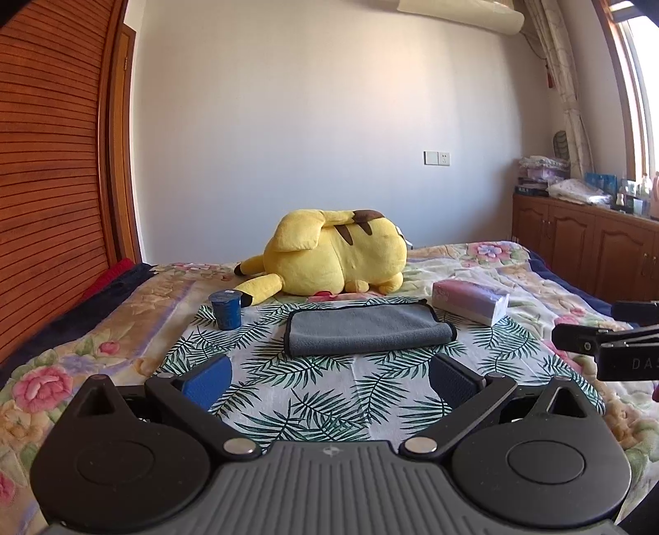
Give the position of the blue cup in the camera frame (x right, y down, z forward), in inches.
(-8.1, 1.9, 22.4)
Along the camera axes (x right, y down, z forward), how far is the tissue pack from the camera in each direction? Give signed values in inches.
(11.0, 1.4, 22.9)
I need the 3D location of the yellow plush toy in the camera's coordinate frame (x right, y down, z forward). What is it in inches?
(-0.3, -2.9, 30.8)
